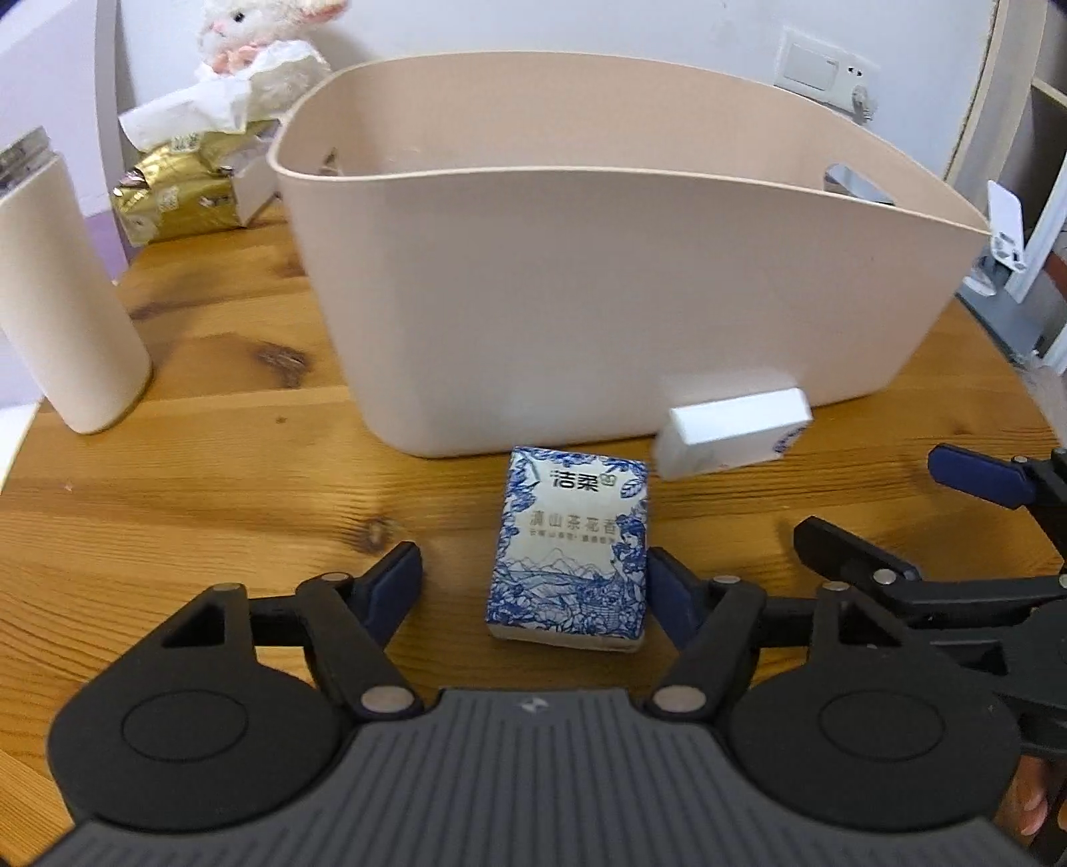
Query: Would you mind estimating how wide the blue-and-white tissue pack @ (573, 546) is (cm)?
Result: Approximately 4 centimeters.
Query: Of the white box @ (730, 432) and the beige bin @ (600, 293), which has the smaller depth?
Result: The beige bin.
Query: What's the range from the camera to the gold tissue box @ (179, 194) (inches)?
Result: Approximately 10 inches.
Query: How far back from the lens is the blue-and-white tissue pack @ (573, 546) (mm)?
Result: Approximately 133 millimeters.
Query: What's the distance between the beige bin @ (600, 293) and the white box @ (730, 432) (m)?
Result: Approximately 0.07 meters.
